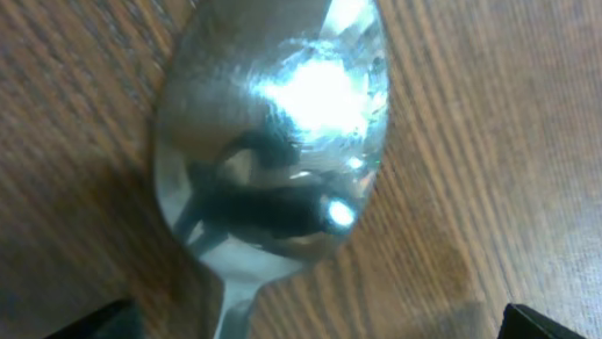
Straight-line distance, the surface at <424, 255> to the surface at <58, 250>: 3.5 inches.
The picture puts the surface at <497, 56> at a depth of 3.1 inches.
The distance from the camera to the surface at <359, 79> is 3.0 inches.
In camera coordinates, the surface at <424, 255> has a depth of 3.7 inches.
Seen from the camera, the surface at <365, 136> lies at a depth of 3.1 inches.
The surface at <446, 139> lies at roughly 3.3 inches from the camera.
